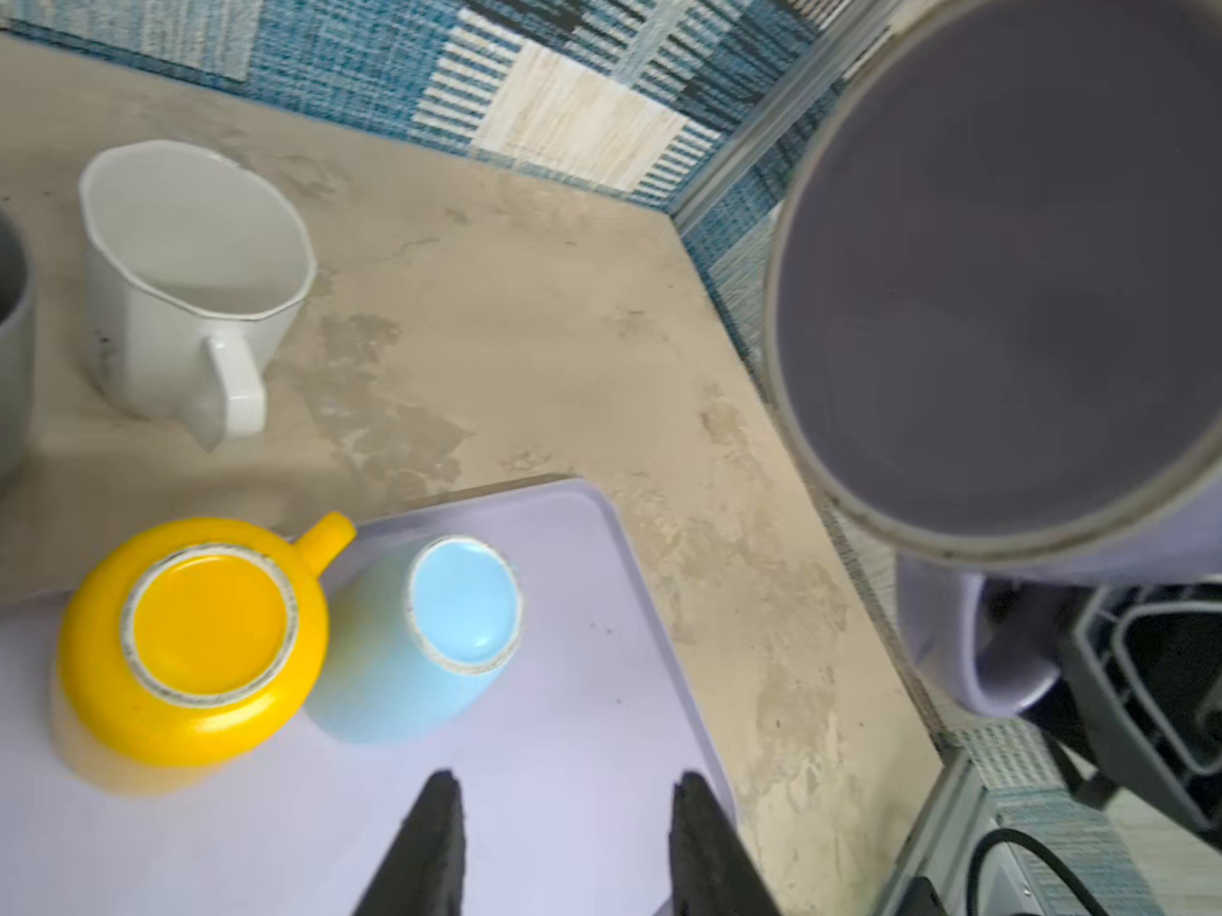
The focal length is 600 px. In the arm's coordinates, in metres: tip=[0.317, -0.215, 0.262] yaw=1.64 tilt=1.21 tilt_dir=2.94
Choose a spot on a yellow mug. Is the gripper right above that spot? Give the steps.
Yellow mug: pixel (195, 625)
Spot straight below the gripper: (236, 905)
Gap right in the picture: about -0.055 m
Gap up in the picture: about 0.065 m
Picture right, in the arm's axes = (cos(yaw), sin(yaw)) = (cos(1.64), sin(1.64)) = (-0.069, 0.998)
Picture up, in the arm's axes = (-sin(yaw), cos(yaw)) = (-0.998, -0.069)
Move = gap right * picture right + gap up * picture up = -0.055 * (-0.069, 0.998) + 0.065 * (-0.998, -0.069) = (-0.061, -0.059) m
New position = tip + move = (0.317, -0.215) + (-0.061, -0.059) = (0.256, -0.274) m
Distance to move = sqrt((-0.061)^2 + (-0.059)^2) = 0.085 m
Lined up (within 0.02 m)? 0.085 >= 0.02, so no
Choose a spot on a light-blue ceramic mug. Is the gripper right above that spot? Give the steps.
Light-blue ceramic mug: pixel (428, 613)
Spot straight below the gripper: (236, 905)
Gap right in the picture: about 0.022 m
Gap up in the picture: about 0.088 m
Picture right, in the arm's axes = (cos(yaw), sin(yaw)) = (cos(1.64), sin(1.64)) = (-0.069, 0.998)
Picture up, in the arm's axes = (-sin(yaw), cos(yaw)) = (-0.998, -0.069)
Move = gap right * picture right + gap up * picture up = 0.022 * (-0.069, 0.998) + 0.088 * (-0.998, -0.069) = (-0.089, 0.016) m
New position = tip + move = (0.317, -0.215) + (-0.089, 0.016) = (0.228, -0.199) m
Distance to move = sqrt((-0.089)^2 + 0.016^2) = 0.090 m
Lined up (within 0.02 m)? 0.090 >= 0.02, so no
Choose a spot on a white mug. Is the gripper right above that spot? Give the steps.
White mug: pixel (200, 263)
Spot straight below the gripper: (236, 905)
Gap right in the picture: about -0.107 m
Gap up in the picture: about 0.234 m
Picture right, in the arm's axes = (cos(yaw), sin(yaw)) = (cos(1.64), sin(1.64)) = (-0.069, 0.998)
Picture up, in the arm's axes = (-sin(yaw), cos(yaw)) = (-0.998, -0.069)
Move = gap right * picture right + gap up * picture up = -0.107 * (-0.069, 0.998) + 0.234 * (-0.998, -0.069) = (-0.226, -0.123) m
New position = tip + move = (0.317, -0.215) + (-0.226, -0.123) = (0.091, -0.338) m
Distance to move = sqrt((-0.226)^2 + (-0.123)^2) = 0.257 m
Lined up (within 0.02 m)? 0.257 >= 0.02, so no
